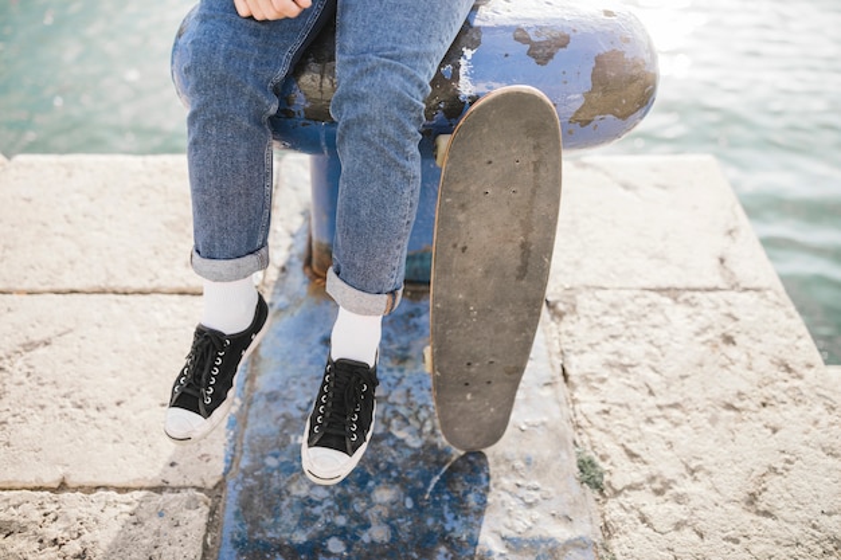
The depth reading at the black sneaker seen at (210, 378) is 1.7 m.
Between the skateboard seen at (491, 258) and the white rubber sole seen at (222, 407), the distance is 0.5 m.
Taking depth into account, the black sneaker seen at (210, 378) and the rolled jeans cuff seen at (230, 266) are 0.2 m apart.
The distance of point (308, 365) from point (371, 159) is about 0.5 m.
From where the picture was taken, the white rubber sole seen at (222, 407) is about 1.7 m away.
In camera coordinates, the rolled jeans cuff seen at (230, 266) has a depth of 1.6 m.
